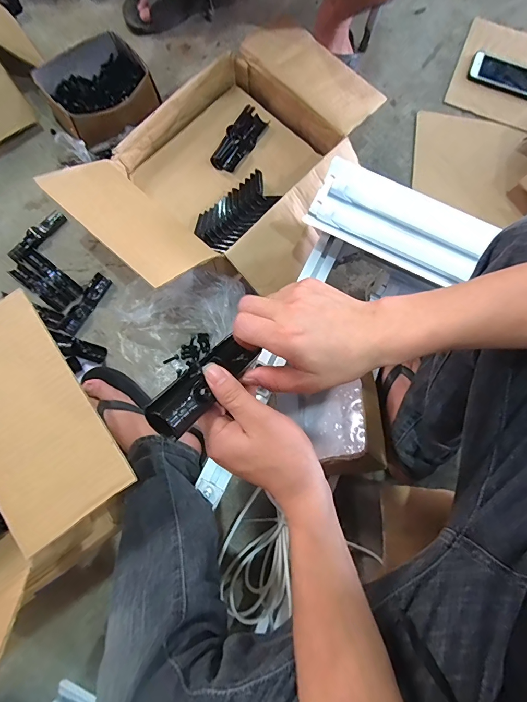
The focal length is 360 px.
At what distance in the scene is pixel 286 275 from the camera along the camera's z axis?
64.9 centimetres

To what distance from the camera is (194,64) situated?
0.85 m

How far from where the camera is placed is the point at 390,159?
0.81 metres

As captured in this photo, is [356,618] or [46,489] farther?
[46,489]

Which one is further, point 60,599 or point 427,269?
point 60,599

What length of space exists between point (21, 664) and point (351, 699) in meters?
0.64

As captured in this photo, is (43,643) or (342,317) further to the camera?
(43,643)

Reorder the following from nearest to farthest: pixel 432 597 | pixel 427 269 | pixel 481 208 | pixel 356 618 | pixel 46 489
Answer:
1. pixel 356 618
2. pixel 432 597
3. pixel 46 489
4. pixel 427 269
5. pixel 481 208

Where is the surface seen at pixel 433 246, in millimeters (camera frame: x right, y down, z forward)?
(259, -159, 554)

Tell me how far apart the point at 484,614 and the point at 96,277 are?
0.77 metres

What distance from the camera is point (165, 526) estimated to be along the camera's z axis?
0.42 metres

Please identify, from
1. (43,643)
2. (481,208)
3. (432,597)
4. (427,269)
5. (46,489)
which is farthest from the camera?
(481,208)

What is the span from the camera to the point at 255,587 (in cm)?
59.0

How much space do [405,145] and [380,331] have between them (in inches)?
28.43

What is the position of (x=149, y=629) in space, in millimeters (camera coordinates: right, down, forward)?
(-100, 243, 319)

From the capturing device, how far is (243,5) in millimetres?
919

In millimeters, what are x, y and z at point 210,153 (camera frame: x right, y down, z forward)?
(-101, -378, 696)

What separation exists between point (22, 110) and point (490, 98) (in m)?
1.03

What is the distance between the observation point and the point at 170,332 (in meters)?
0.70

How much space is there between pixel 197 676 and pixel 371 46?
119.5cm

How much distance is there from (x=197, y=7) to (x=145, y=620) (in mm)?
1212

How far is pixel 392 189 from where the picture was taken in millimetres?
549

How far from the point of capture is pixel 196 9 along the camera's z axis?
2.905 ft
